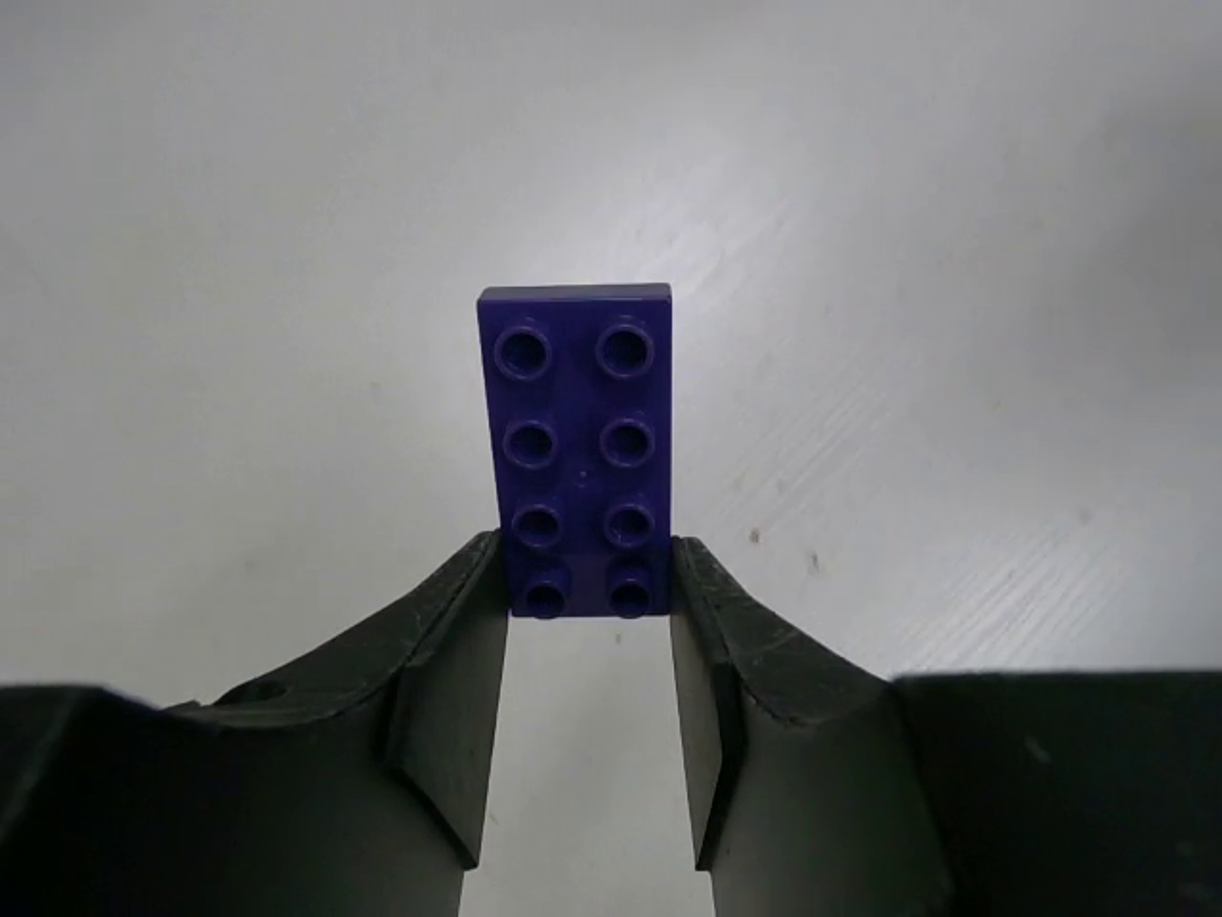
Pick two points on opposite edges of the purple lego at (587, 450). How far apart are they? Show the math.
True span ≈ 3.0 cm
Opposite edges: (493, 450), (671, 450)
Span in the image = 671 - 493 = 178 px
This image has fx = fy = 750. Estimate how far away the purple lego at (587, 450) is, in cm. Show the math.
Depth = focal length · true span / span in the image = 750 · 3.0 / 178 = 12.6 cm
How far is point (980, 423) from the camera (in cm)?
31.4
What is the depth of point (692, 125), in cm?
32.9
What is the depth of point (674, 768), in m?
0.289
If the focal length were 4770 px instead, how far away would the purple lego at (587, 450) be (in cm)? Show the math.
Depth = focal length · true span / span in the image = 4770 · 3.0 / 178 = 80.4 cm
